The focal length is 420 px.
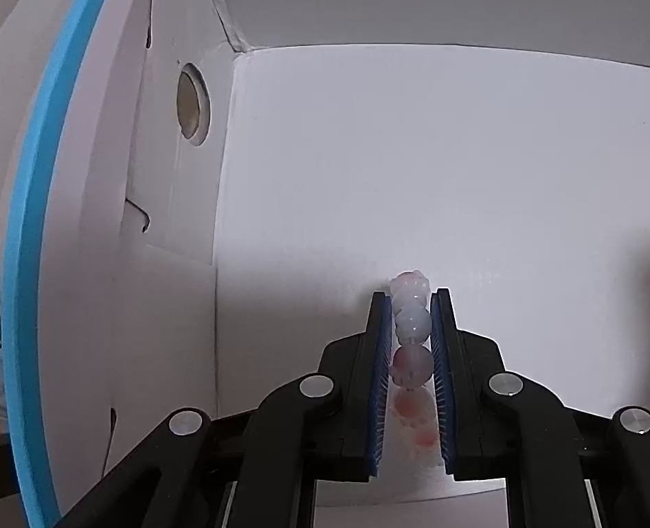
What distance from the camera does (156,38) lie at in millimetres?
117

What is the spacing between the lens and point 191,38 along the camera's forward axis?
14.7cm

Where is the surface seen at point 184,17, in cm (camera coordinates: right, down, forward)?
(-5.8, -9.0, 13.6)

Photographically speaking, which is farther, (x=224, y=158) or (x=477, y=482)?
(x=224, y=158)

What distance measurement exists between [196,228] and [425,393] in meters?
0.107

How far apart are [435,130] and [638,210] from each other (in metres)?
0.115

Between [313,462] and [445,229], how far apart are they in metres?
0.134

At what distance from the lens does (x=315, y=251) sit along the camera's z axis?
18.3cm

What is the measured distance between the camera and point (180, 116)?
14.8 centimetres

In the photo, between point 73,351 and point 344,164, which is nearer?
point 73,351

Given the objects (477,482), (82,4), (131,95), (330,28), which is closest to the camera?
(82,4)

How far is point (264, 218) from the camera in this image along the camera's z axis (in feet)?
0.614

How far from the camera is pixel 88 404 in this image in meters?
0.085

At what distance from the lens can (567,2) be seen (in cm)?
14.8

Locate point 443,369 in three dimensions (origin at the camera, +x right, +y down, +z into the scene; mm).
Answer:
(24, 23, 86)

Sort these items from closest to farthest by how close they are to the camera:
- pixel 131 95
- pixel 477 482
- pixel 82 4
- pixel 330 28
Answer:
pixel 82 4 < pixel 131 95 < pixel 477 482 < pixel 330 28

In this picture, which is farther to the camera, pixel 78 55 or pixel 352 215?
pixel 352 215

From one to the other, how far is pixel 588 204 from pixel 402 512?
16.9cm

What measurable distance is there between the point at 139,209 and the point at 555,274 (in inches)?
6.67

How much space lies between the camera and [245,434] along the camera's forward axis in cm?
7.6

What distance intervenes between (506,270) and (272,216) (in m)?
0.106

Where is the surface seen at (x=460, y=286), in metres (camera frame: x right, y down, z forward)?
(0.058, 0.010, 0.175)

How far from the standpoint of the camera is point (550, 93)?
0.606ft
